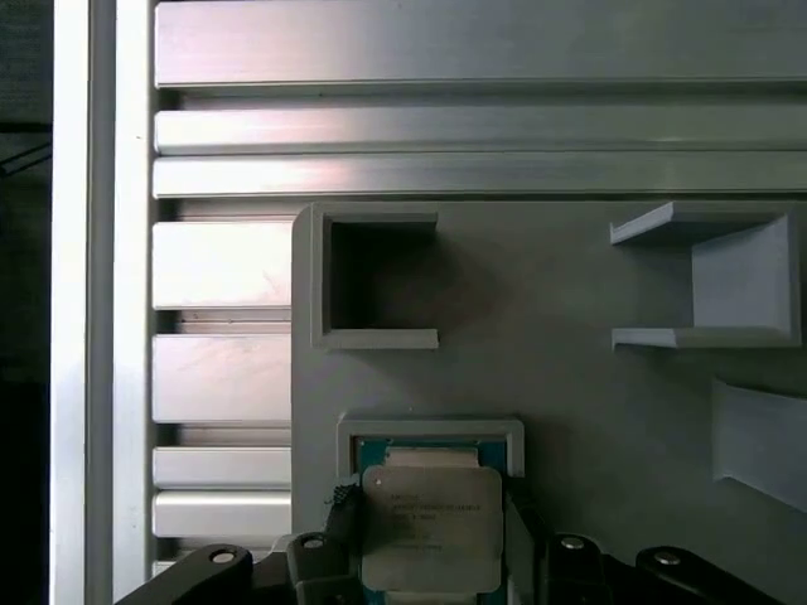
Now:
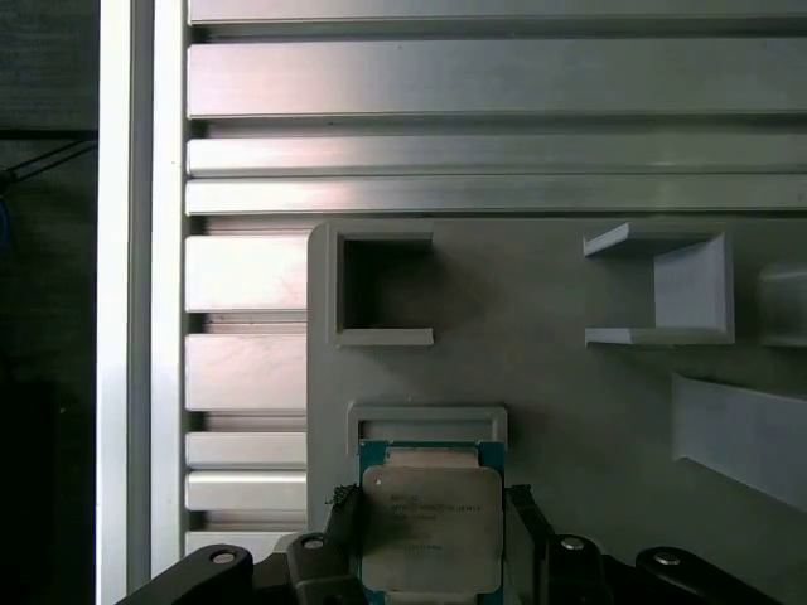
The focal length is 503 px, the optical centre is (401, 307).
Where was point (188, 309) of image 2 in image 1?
[156, 305]
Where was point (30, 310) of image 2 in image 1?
[18, 308]
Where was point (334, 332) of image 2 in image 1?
[320, 332]
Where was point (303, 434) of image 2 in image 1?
[287, 449]
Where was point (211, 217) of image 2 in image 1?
[183, 200]
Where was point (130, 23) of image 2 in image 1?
out of view
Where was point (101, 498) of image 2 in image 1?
[55, 523]
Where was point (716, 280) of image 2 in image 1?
[777, 271]
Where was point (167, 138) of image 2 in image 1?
[131, 109]
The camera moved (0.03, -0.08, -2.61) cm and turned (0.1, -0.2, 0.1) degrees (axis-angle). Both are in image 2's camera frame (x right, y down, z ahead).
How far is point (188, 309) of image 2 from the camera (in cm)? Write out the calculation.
In image 1: (156, 305)
Lens distortion: small
Corrected for the turn = (156, 305) rotated by (-0.1, 0.2, -0.1) degrees = (158, 306)
Parallax in x = 158 - 188 = -30 px
Pixels from centre = 158 - 401 = -243 px
Depth = (focal length · move right - pixels from centre · move ahead) / parallax = (503 · 0.03 - (-243) · (-2.61)) / (-30) = (15.09 - 634.23) / (-30) = -619.14 / (-30) = 20.6 cm
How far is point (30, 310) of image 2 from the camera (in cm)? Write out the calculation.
In image 1: (18, 308)
Lens distortion: small
Corrected for the turn = (18, 308) rotated by (-0.1, 0.2, -0.1) degrees = (21, 310)
Parallax in x = 21 - 30 = -9 px, too small to triangulate
Depth ≈ 105.8 cm
